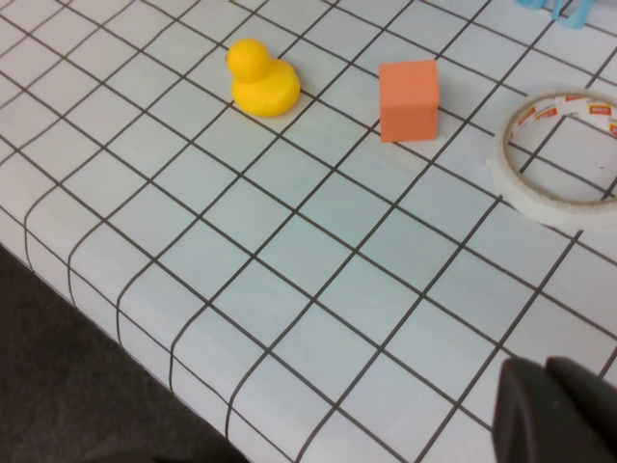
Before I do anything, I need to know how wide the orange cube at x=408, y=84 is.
3.5 cm.

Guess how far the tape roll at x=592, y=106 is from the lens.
36.9 cm.

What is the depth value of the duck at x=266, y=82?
39.7 cm.

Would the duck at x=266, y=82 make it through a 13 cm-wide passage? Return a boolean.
True

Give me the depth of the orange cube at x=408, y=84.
36.1 cm.

